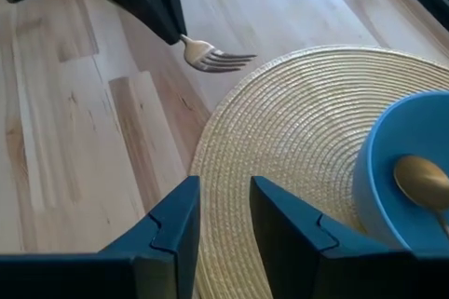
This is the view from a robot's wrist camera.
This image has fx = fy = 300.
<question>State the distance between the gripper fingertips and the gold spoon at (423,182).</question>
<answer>Approximately 0.225 meters.</answer>
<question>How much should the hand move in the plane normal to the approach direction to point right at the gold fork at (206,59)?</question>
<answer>Left 0.006 meters / up 0.030 meters.</answer>
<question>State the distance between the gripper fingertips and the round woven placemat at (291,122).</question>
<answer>Approximately 0.209 meters.</answer>
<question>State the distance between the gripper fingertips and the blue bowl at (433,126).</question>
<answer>Approximately 0.240 meters.</answer>
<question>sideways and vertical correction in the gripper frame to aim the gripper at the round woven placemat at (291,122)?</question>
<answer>Right 0.079 meters / down 0.037 meters.</answer>
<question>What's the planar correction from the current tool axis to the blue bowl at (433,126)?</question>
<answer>Right 0.188 meters / down 0.026 meters.</answer>
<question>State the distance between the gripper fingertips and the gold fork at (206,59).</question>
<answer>Approximately 0.144 meters.</answer>
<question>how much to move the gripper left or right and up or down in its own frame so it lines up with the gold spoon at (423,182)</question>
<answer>Right 0.175 meters / down 0.067 meters.</answer>
